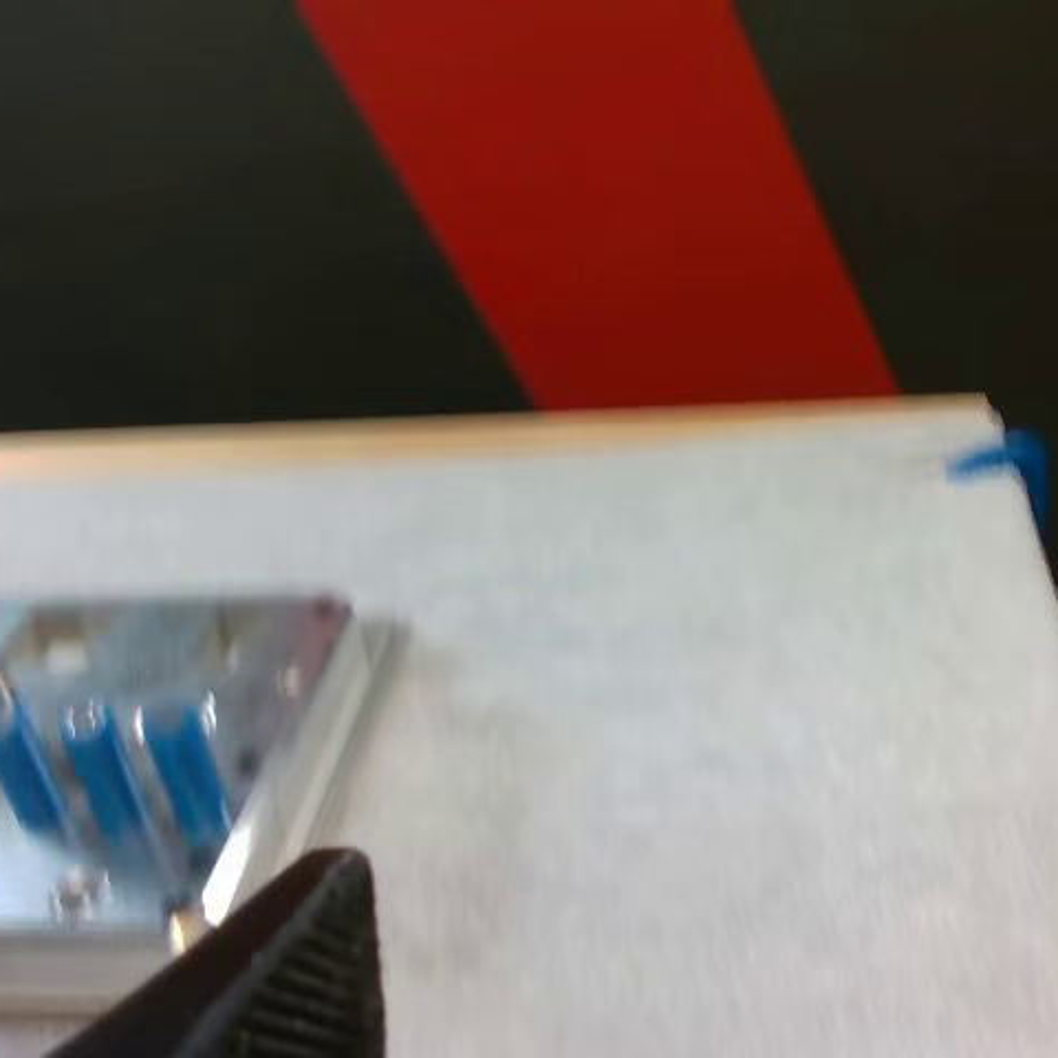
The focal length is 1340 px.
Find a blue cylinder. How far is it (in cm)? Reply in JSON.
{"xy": [93, 743], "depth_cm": 46.3}
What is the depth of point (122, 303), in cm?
110.8
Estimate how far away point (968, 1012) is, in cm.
47.1
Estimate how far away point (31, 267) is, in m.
1.092
